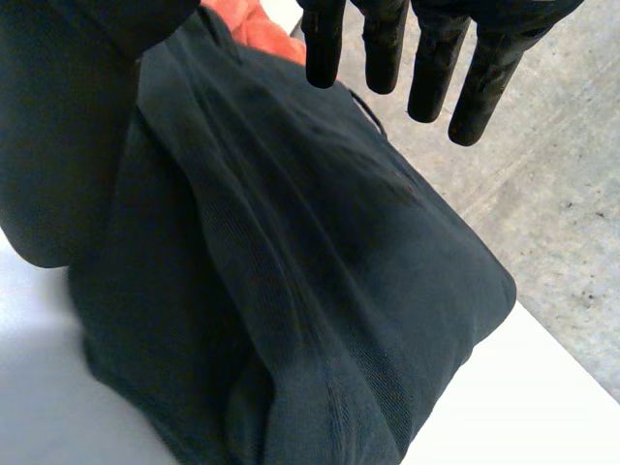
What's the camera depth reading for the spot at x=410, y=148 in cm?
70.8
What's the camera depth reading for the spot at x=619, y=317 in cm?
52.0
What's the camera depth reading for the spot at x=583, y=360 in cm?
54.0
